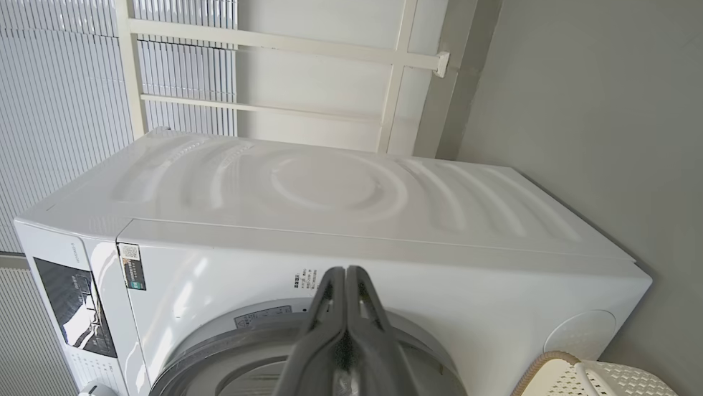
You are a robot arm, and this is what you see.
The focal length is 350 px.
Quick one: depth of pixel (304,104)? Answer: 138.4 cm.
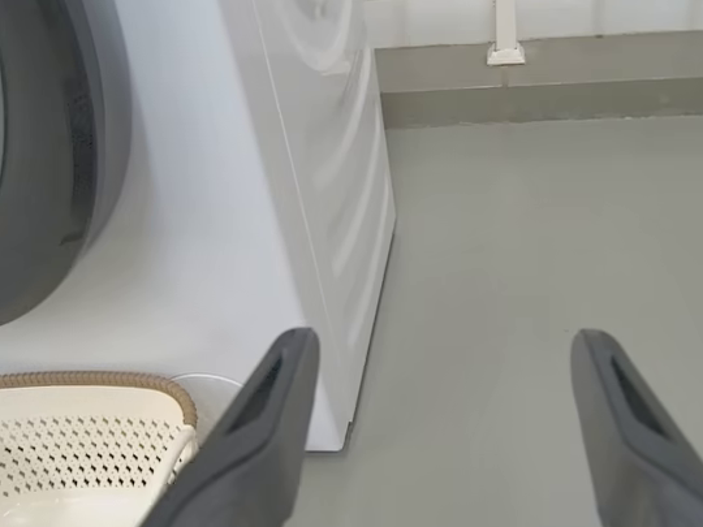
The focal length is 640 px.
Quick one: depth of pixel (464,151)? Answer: 119.2 cm.
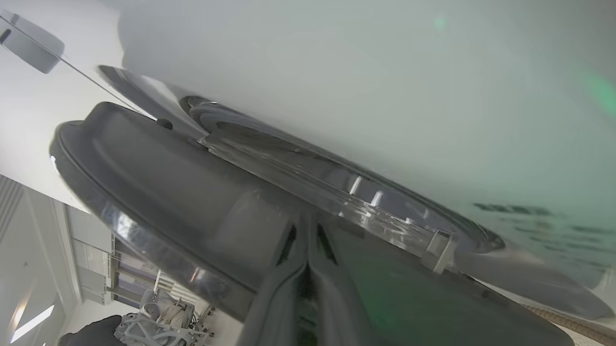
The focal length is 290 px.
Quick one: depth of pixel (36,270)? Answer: 340.1 cm.
